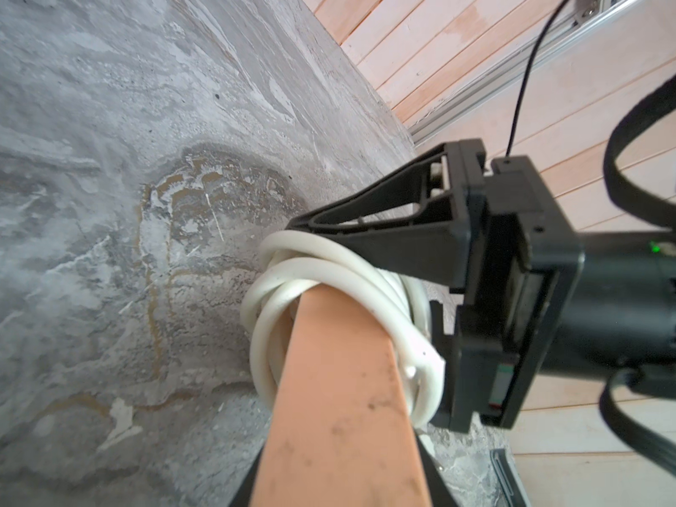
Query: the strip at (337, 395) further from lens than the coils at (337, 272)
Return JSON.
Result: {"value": false}
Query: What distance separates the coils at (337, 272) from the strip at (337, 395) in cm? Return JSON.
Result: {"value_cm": 3.8}
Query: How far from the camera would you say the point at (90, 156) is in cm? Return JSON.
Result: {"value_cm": 11.6}
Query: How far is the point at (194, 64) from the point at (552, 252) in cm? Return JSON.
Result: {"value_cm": 21.1}
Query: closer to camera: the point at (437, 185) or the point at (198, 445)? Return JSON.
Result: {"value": "point at (198, 445)"}
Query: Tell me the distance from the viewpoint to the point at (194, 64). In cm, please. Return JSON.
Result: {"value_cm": 17.9}
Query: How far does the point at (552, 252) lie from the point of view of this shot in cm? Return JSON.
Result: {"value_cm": 8.1}
